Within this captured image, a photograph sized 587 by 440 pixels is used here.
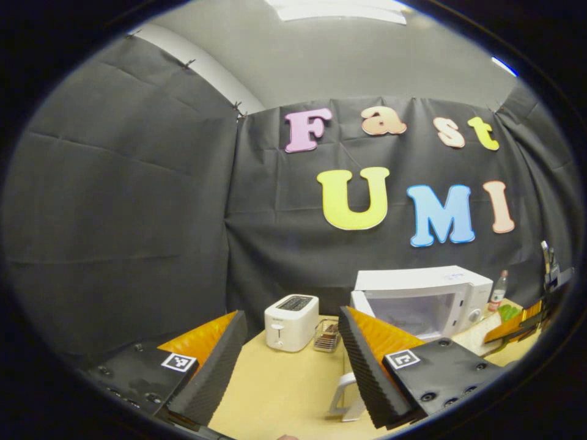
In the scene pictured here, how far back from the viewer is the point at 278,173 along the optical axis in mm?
1030

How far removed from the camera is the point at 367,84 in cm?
189.8

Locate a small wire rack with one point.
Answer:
[327, 334]

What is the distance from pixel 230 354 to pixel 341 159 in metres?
1.019

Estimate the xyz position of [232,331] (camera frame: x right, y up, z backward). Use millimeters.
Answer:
(-40, -83, -105)

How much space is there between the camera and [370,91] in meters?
2.012

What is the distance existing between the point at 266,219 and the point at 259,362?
711 millimetres

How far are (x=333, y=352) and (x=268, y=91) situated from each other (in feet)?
11.014

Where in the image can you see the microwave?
[430, 297]

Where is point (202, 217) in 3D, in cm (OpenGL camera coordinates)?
(-42.7, 1.3, -84.5)

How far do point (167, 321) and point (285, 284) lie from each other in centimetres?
56.6

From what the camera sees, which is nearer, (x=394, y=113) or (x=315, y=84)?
(x=394, y=113)

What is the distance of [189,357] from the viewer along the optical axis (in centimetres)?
6.4

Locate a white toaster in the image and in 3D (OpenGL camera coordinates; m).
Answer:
(291, 314), at (-0.005, -0.310, -0.505)

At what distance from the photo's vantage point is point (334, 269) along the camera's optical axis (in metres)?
0.822

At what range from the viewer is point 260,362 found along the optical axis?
0.425 metres

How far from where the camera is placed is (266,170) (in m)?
1.047

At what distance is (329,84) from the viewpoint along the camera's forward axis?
206.3cm

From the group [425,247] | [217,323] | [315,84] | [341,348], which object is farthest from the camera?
[315,84]

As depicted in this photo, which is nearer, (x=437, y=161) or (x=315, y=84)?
(x=437, y=161)
